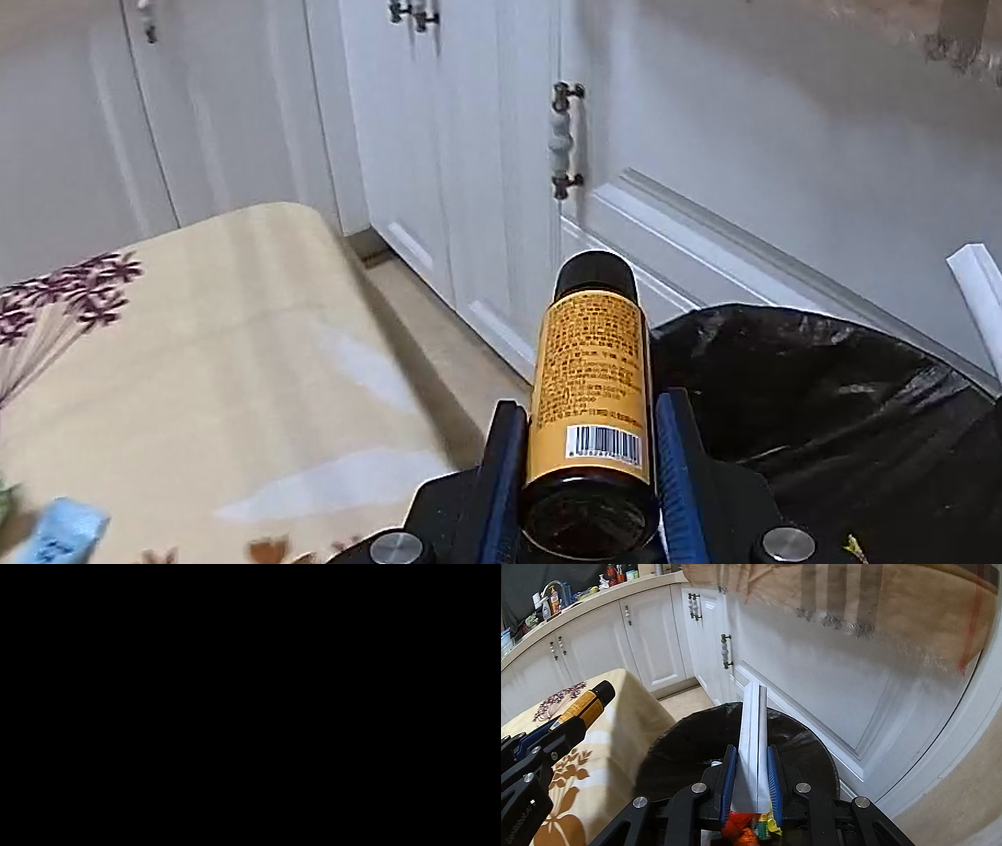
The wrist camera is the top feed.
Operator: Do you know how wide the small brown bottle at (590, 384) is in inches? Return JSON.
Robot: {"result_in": 0.8}
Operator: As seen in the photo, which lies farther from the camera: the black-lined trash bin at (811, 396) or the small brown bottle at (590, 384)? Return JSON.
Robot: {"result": "black-lined trash bin"}
